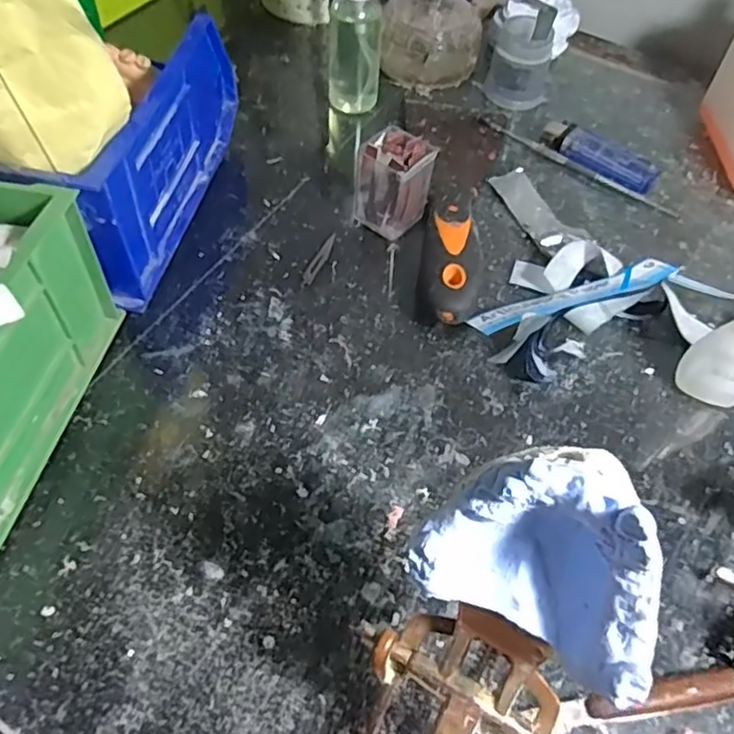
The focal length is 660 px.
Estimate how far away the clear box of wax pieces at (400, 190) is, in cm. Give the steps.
Edges: (402, 129), (379, 236)
Actual span ≈ 6.3 cm
Span in the image = √((402 − 379)² + (236 − 129)²) = 109 px
Depth = focal length × actual span ÷ span in the image = 660 × 6.3 ÷ 109 = 38.1 cm
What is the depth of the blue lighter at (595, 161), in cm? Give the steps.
Edges: (544, 129), (655, 182)
Actual span ≈ 8.3 cm
Span in the image = √((655 − 544)² + (182 − 129)²) = 123 px
Depth = focal length × actual span ÷ span in the image = 660 × 8.3 ÷ 123 = 44.5 cm
